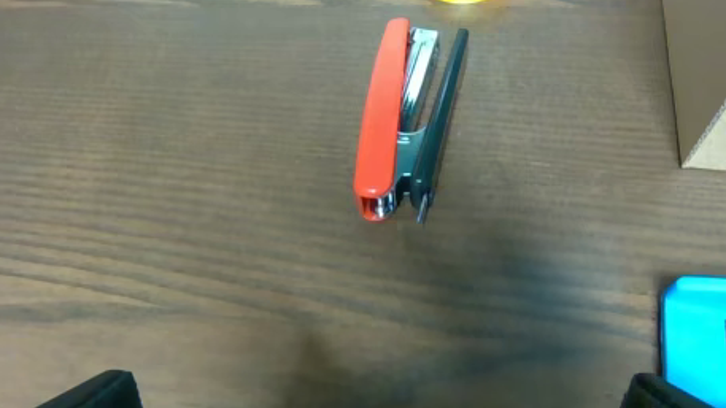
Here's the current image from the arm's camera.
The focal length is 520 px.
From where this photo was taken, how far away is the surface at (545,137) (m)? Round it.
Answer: 0.22
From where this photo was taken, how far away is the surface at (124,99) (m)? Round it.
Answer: 0.27
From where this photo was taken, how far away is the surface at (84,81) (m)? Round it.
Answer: 0.28
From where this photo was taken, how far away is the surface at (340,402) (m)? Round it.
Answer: 0.18
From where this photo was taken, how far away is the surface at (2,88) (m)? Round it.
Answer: 0.29
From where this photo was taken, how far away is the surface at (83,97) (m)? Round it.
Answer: 0.27
